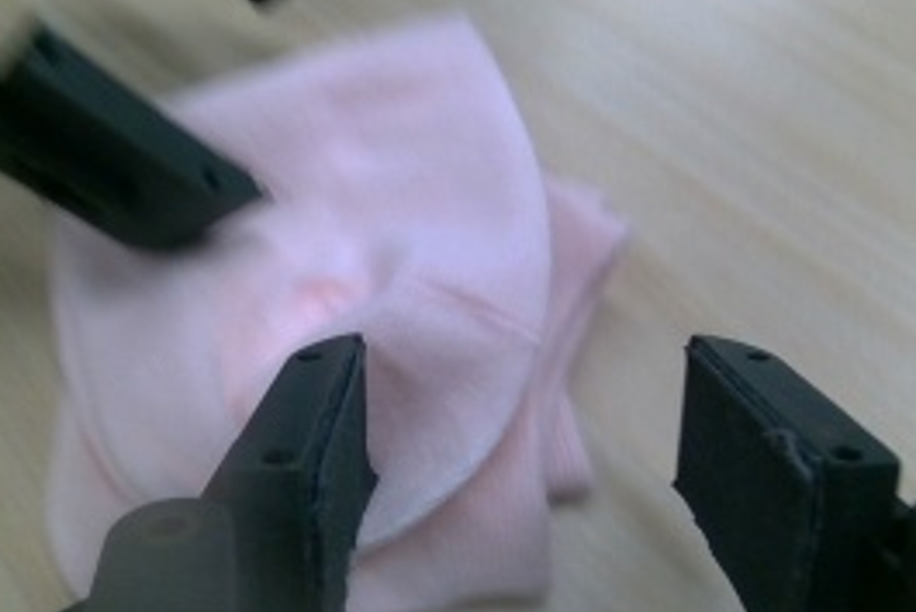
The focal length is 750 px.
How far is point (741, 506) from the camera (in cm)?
7.8
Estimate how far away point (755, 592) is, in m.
0.075
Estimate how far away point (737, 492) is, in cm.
7.8
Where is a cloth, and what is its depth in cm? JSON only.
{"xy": [419, 178], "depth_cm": 11.9}
